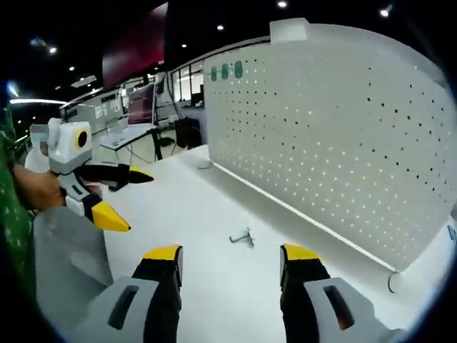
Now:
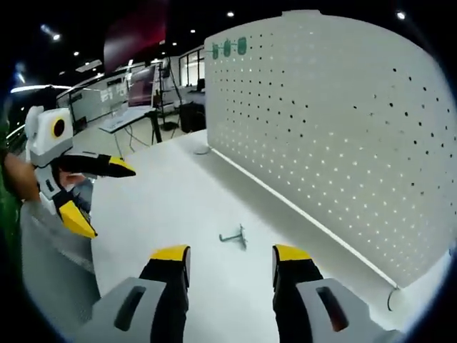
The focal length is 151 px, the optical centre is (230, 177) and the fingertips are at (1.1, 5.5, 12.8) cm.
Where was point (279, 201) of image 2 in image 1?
[277, 205]
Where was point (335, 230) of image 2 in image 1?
[329, 225]
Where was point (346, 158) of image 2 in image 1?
[335, 163]
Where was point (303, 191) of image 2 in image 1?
[298, 195]
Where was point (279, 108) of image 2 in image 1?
[273, 125]
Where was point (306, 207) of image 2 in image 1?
[302, 208]
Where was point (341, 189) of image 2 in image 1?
[331, 189]
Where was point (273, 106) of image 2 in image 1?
[268, 124]
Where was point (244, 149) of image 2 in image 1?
[244, 163]
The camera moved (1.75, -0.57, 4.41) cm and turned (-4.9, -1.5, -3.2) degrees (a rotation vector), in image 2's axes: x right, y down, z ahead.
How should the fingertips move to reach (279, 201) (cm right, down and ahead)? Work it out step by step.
In image 1: (277, 205)
Lens distortion: small
Without the rotation = (277, 205) rotated by (4.9, 1.5, 3.2) degrees = (279, 195)
Disparity in y = 195 - 201 = -6 px, too small to triangulate
Depth by eye ~ 31.6 cm
Right of the camera ~ 10.6 cm
Down from the camera ~ 5.4 cm
Offset = (right, down, depth) - fingertips = (10.6, 5.4, 31.6) - (1.1, 5.5, 12.8) = (9.5, -0.1, 18.8) cm
Would the fingertips close on that exact spot? no
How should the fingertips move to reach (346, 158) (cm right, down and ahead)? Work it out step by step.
In image 1: (335, 163)
Lens distortion: too large to triangulate
Depth by eye ~ 17.4 cm
Right of the camera ~ 17.1 cm
Down from the camera ~ -2.7 cm
Offset = (right, down, depth) - fingertips = (17.1, -2.7, 17.4) - (1.1, 5.5, 12.8) = (16.0, -8.2, 4.6) cm
Would the fingertips close on that exact spot? no
